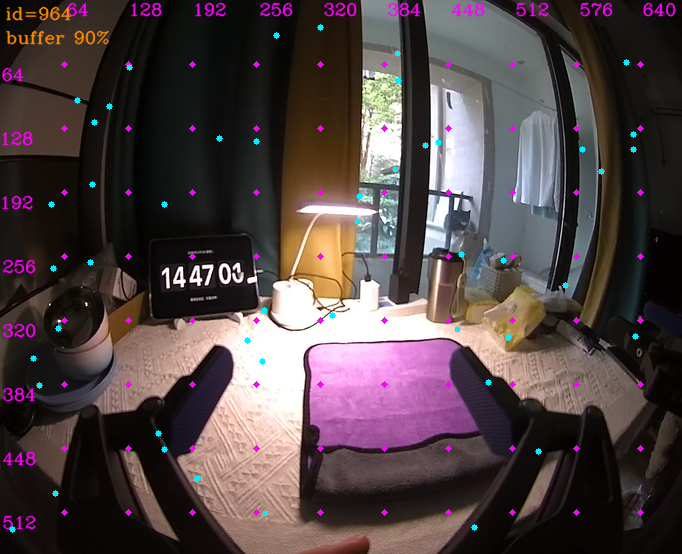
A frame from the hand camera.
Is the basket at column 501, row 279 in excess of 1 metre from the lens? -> no
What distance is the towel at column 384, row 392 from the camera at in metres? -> about 0.346 metres
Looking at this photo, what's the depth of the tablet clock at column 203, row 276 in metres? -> about 0.520 metres
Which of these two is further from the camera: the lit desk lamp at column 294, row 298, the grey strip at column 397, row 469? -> the lit desk lamp
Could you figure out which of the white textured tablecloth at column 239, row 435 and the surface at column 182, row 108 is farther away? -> the surface at column 182, row 108
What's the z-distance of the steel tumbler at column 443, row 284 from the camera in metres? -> about 0.546 metres
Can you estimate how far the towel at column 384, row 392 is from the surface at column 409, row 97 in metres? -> about 0.772 metres
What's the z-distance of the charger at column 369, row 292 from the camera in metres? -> about 0.567 metres
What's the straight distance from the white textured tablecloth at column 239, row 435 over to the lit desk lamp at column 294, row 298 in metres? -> about 0.336 metres
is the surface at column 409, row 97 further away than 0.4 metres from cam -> yes
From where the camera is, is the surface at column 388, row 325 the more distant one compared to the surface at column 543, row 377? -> yes
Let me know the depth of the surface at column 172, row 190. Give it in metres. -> about 0.506 metres
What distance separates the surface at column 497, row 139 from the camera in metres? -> about 1.925 metres
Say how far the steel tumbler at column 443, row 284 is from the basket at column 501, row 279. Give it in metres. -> about 0.202 metres
